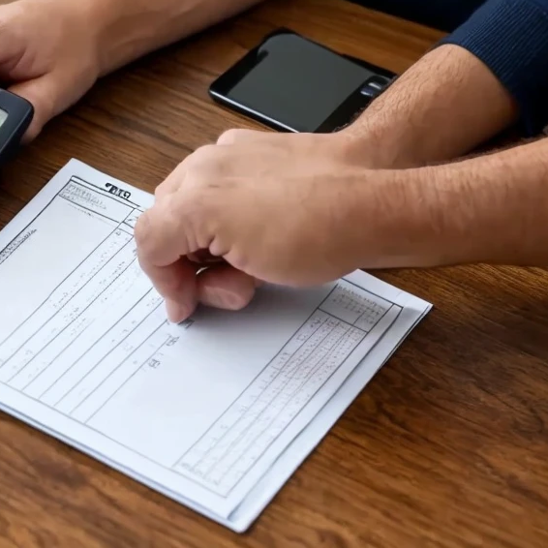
Which has more distance from the camera: the smartphone or the white paper document seen at (145, 366)?
smartphone

